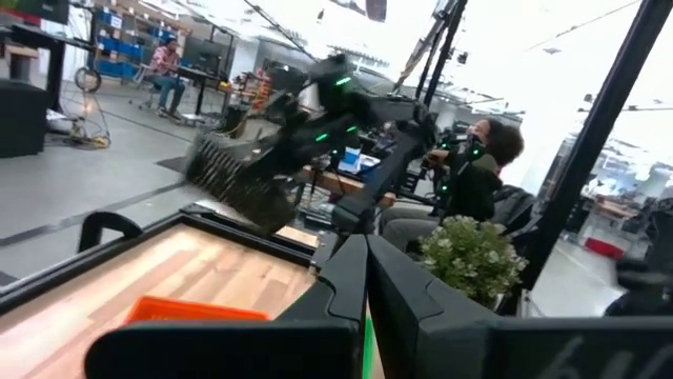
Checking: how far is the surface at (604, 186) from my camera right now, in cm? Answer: Roughly 453.5 centimeters
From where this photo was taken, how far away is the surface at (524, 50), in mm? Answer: Roughly 4411 millimeters
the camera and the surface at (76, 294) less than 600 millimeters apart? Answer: Yes
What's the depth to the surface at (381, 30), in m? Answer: Roughly 4.889 meters
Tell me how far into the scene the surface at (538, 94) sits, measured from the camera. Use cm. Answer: Roughly 437.9 centimeters
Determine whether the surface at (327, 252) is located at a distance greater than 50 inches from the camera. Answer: No
